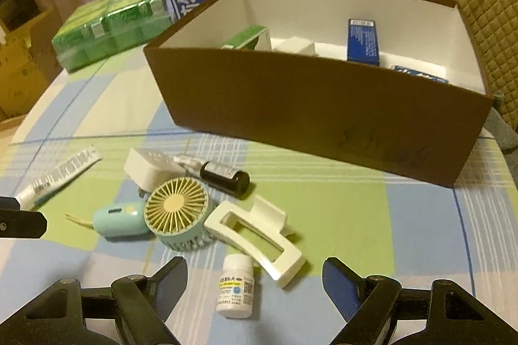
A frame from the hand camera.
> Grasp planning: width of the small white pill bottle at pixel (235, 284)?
I'd estimate 2.6 cm.
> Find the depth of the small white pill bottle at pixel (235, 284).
It's about 22.4 cm away.
